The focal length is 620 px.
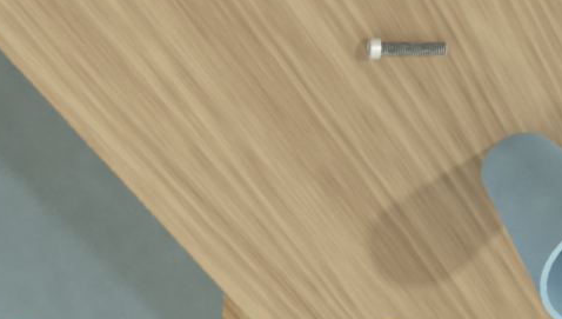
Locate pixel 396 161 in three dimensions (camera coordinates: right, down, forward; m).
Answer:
(0.073, 0.002, 0.392)

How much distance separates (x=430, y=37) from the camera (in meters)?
0.358

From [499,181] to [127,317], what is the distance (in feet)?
2.076

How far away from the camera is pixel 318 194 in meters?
0.400

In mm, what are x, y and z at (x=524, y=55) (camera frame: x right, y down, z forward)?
(142, -60, 366)

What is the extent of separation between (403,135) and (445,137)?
1.01 inches

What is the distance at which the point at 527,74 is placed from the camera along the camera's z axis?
0.371 m

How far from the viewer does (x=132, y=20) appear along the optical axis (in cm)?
34.5

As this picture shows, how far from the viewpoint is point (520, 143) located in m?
0.374

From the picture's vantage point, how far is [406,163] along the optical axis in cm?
39.3

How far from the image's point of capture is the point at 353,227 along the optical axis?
1.352ft

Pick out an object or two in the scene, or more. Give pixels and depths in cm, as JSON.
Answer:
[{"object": "bolt", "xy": [403, 48], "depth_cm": 35.1}]

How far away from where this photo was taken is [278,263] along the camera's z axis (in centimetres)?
42.2
